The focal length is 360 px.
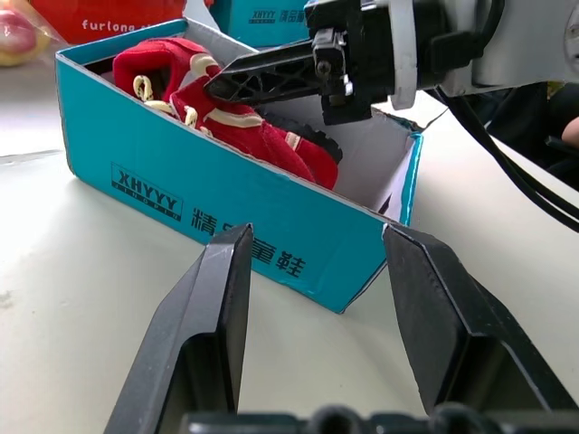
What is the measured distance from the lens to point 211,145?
170 millimetres

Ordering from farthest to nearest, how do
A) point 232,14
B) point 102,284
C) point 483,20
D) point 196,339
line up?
1. point 232,14
2. point 102,284
3. point 483,20
4. point 196,339

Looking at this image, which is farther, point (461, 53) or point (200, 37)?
point (200, 37)

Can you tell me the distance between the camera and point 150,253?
0.680 feet

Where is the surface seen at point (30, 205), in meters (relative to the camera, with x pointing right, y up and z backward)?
(-0.149, 0.007, -0.203)

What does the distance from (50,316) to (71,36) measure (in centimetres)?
27.2

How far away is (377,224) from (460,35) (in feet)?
0.287

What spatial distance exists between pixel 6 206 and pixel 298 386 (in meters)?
0.190

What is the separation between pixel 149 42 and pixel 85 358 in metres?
0.167

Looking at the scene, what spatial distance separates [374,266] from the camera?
0.185 m

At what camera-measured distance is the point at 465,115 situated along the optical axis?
194 mm

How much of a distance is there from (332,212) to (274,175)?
3.3 centimetres

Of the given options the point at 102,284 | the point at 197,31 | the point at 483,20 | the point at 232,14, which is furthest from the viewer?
the point at 232,14

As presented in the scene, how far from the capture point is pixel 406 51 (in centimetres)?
15.1

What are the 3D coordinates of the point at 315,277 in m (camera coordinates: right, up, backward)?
(0.016, -0.034, -0.204)

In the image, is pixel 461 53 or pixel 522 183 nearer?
pixel 461 53

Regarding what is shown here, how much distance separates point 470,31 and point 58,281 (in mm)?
226

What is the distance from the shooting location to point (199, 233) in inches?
8.45

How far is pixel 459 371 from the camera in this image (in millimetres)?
64

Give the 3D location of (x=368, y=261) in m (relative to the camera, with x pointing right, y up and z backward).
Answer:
(0.042, -0.023, -0.184)

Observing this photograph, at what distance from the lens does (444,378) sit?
0.066 m

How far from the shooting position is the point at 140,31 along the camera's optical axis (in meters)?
0.216

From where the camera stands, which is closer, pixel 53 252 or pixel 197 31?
pixel 53 252
